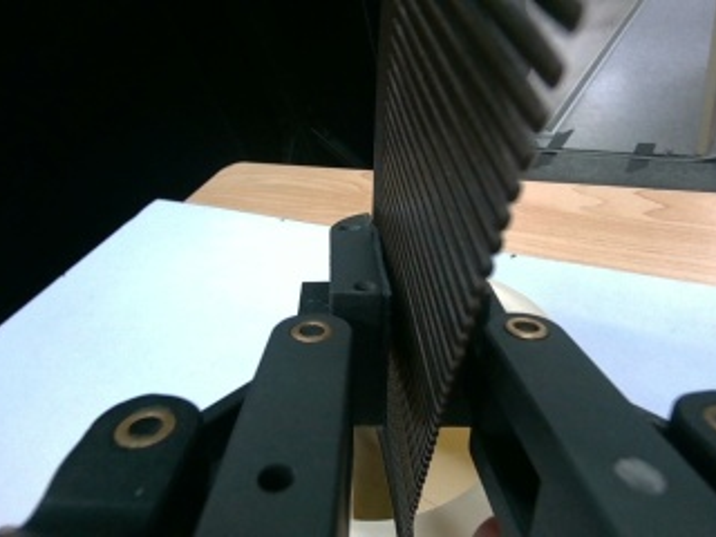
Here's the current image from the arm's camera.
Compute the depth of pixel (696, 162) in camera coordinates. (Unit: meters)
1.313
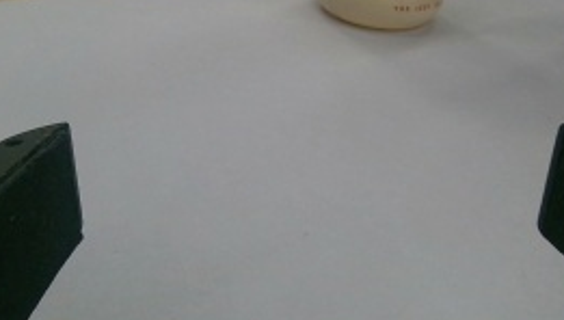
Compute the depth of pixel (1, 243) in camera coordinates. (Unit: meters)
0.067
